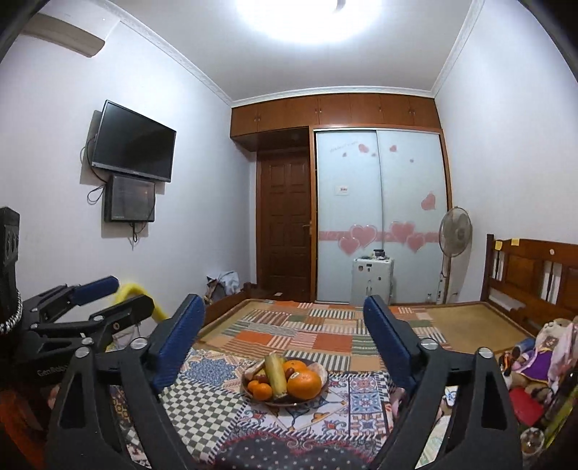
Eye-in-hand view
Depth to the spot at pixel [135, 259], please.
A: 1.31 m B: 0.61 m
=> A: 1.31 m
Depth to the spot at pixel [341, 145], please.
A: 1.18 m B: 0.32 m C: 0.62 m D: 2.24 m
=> D: 2.24 m
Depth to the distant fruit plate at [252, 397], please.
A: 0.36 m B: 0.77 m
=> A: 0.36 m
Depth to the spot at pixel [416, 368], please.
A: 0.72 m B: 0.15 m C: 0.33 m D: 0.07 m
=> D: 0.07 m
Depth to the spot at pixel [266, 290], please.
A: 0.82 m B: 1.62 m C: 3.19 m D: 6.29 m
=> C: 3.19 m
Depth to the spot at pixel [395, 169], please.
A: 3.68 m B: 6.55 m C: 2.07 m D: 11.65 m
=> C: 2.07 m
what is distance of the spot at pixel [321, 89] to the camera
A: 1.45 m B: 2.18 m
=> B: 2.18 m
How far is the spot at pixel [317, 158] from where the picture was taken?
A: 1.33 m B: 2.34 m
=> B: 2.34 m
